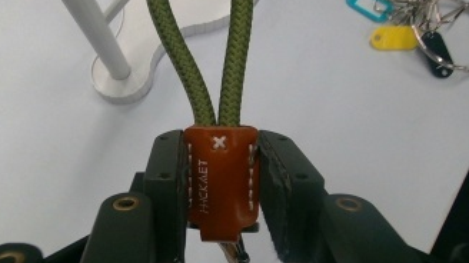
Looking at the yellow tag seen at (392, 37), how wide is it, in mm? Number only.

22

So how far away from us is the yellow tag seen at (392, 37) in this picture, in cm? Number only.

30.3

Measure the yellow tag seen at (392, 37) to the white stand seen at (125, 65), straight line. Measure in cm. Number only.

26.0

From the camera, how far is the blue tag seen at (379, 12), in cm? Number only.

31.3

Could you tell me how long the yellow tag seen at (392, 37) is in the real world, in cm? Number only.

4.2

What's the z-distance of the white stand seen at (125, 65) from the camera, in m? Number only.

0.281

